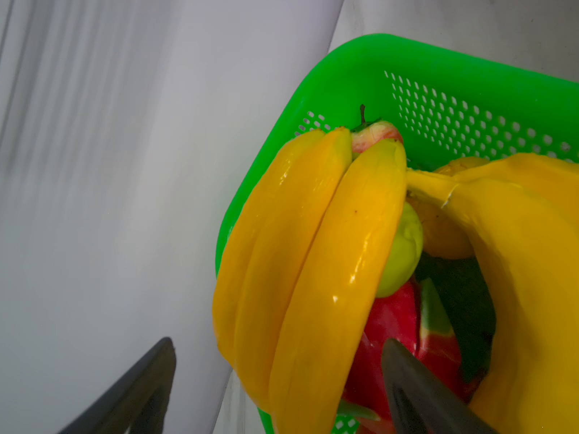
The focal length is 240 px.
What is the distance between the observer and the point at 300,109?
237mm

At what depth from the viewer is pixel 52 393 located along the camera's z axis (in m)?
0.256

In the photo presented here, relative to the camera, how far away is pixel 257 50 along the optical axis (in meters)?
0.306

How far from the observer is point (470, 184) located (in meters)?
0.117

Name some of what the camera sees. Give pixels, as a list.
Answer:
- bananas (315, 244)

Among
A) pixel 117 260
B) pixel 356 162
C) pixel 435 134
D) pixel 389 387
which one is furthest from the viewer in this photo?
pixel 117 260

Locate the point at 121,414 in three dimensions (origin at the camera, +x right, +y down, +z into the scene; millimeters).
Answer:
(-45, 49, 63)

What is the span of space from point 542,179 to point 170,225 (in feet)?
1.030

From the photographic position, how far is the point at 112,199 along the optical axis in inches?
9.75

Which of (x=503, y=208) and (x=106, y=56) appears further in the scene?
(x=106, y=56)

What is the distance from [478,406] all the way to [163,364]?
5.25 inches

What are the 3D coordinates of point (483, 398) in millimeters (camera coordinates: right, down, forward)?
(83, 73, 110)

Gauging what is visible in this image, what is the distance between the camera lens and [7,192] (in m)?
0.197

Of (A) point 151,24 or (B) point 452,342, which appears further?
(A) point 151,24

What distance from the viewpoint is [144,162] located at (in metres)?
0.258

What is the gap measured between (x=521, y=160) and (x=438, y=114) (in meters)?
0.075

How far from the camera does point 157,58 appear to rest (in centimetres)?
24.2

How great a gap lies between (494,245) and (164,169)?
289mm
